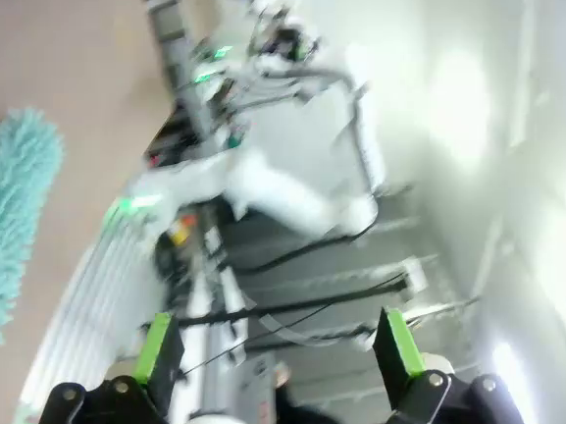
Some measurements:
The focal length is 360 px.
Q: am i right that the spot at pixel column 119, row 43 is further from camera than the spot at pixel column 482, row 191
(A) No
(B) Yes
A: A
Q: Can you tell how far the spot at pixel column 272, row 379 is from the camera?
(A) 0.69 m
(B) 1.08 m
A: B
Q: In three-dimensional space, how far apart are the spot at pixel column 482, row 191 and the spot at pixel column 480, row 210?
(A) 0.35 m
(B) 0.17 m
A: B
Q: How much extra distance from the camera does the spot at pixel column 322, row 379 have compared with the spot at pixel column 213, row 135?
(A) 0.60 m
(B) 0.31 m
(C) 1.16 m
(D) 0.16 m
A: A
Q: How far is the spot at pixel column 427, row 330 from me, looking through this camera?
(A) 7.19 m
(B) 2.84 m
(C) 1.79 m
(D) 4.52 m
A: B
Q: Guess how far the spot at pixel column 480, row 210 is from the lens.
(A) 11.73 m
(B) 5.57 m
(C) 2.64 m
A: C
Q: Taking depth into account, what's the distance between the spot at pixel column 213, row 135 and the spot at pixel column 322, row 379?
(A) 2.05 m
(B) 1.32 m
A: A
